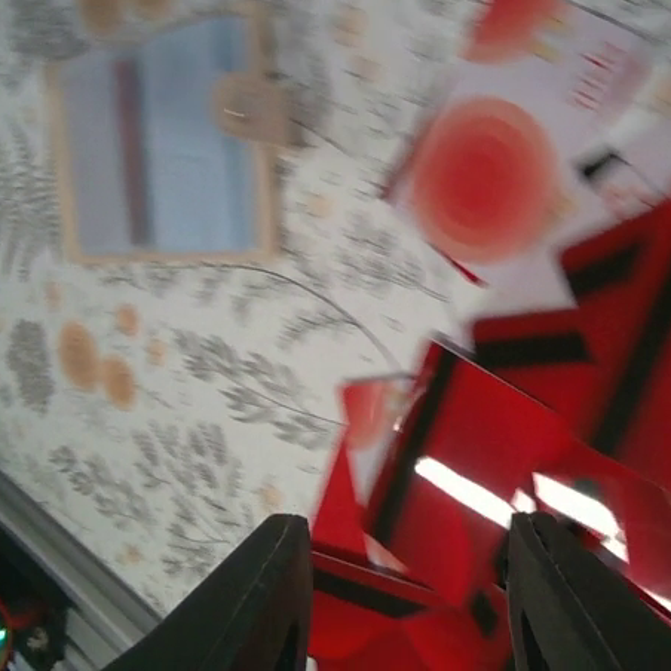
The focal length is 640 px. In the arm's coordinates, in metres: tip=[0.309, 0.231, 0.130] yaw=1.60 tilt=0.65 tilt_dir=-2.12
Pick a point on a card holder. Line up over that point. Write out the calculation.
Card holder: pixel (168, 106)
Where the gripper would land: (630, 396)
Offset right in the picture ≈ -0.207 m
Offset up in the picture ≈ 0.113 m
Picture right, in the arm's axes = (cos(yaw), sin(yaw)) = (cos(1.60), sin(1.60)) = (-0.029, 1.000)
Picture up, in the arm's axes = (-sin(yaw), cos(yaw)) = (-1.000, -0.029)
Move = offset right × picture right + offset up × picture up = -0.207 × (-0.029, 1.000) + 0.113 × (-1.000, -0.029) = (-0.107, -0.210) m
Target = tip + move = (0.309, 0.231) + (-0.107, -0.210) = (0.202, 0.021) m
Length of the move = √((-0.107)² + (-0.210)²) = 0.236 m
Lined up already (within 0.02 m)? 0.236 ≥ 0.02, so no
